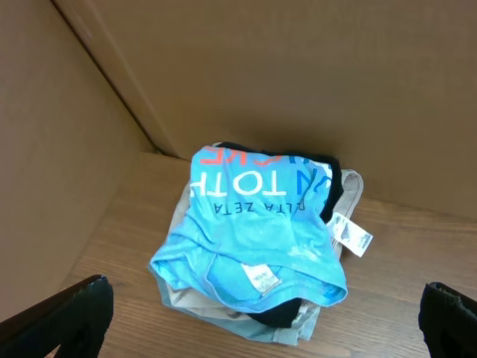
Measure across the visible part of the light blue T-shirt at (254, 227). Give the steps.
True span: about 20.0 cm
Edges: (244, 311), (263, 154)
Span in the image = sqrt((263 - 244)^2 + (311 - 154)^2) = 158 px
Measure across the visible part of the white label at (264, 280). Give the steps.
True span: about 3.5 cm
Edges: (251, 265), (272, 289)
Span in the image = sqrt((272 - 251)^2 + (289 - 265)^2) = 32 px
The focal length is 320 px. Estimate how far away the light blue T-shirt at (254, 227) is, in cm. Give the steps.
Distance from the camera = focal length * true span / span in the image = 320 * 20.0 / 158 = 40.5 cm
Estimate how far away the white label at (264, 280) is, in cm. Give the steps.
Distance from the camera = focal length * true span / span in the image = 320 * 3.5 / 32 = 35.0 cm
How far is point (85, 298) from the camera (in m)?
0.082
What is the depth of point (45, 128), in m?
0.451
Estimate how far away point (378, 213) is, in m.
0.571
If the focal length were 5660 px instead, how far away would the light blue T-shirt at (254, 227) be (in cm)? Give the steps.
Distance from the camera = focal length * true span / span in the image = 5660 * 20.0 / 158 = 716.5 cm
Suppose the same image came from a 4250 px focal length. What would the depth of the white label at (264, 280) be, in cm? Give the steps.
Distance from the camera = focal length * true span / span in the image = 4250 * 3.5 / 32 = 464.8 cm
